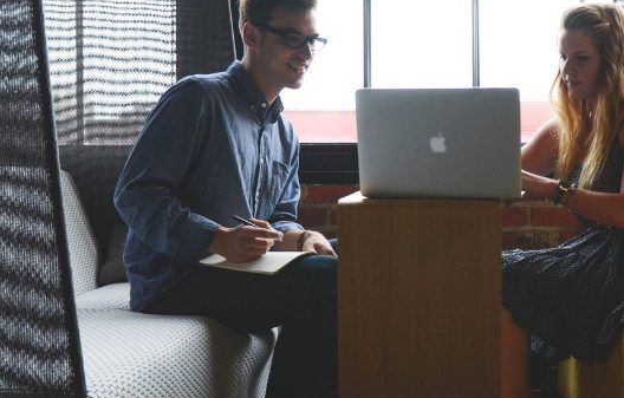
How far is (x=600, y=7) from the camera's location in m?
2.07

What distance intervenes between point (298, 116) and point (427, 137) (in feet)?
4.25

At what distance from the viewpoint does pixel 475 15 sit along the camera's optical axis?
9.59 feet

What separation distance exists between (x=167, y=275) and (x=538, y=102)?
5.16 feet

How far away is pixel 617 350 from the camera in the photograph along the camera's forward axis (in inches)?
73.6

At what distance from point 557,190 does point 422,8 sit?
118cm

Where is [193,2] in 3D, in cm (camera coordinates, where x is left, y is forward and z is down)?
(36, 265, -61)

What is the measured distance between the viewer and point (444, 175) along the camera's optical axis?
5.71ft

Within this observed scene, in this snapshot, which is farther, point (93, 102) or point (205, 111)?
point (93, 102)

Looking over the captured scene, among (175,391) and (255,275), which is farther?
(255,275)

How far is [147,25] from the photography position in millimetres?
2648

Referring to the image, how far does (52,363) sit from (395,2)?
2.18m

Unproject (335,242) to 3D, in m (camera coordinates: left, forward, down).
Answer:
(-0.07, 2.55, 0.13)

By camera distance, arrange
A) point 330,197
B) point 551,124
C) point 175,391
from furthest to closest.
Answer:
point 330,197 > point 551,124 > point 175,391

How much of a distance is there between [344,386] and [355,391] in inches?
0.9

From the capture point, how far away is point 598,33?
2.06m

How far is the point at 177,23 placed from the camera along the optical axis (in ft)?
8.68

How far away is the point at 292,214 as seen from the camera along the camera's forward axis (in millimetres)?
2344

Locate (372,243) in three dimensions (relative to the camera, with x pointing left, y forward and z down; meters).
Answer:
(-0.13, 1.75, 0.09)

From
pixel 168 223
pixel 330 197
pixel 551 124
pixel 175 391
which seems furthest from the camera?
pixel 330 197

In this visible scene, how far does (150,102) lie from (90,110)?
177 millimetres

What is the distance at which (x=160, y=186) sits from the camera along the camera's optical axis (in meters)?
1.89

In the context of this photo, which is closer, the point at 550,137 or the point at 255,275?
the point at 255,275
